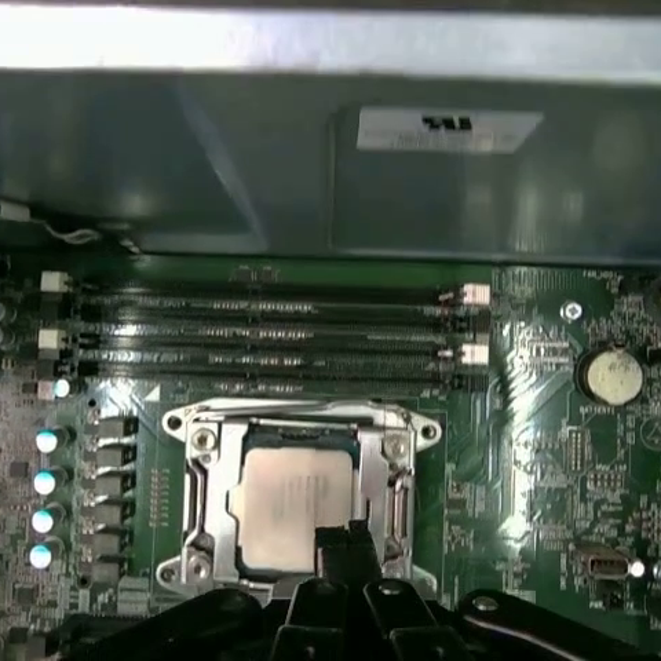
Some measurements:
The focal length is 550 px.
Input: what depth is the coin battery at pixel (609, 372) at
Output: About 19.7 cm
Input: Range to the shiny cpu cover at pixel (295, 503)?
Output: About 19.4 cm
Input: Measure the width of the coin battery at pixel (609, 372) from the image.
Output: About 2.4 cm
Input: Give me the direct distance from the shiny cpu cover at pixel (295, 503) to the coin battery at pixel (609, 372).
Output: About 12.3 cm
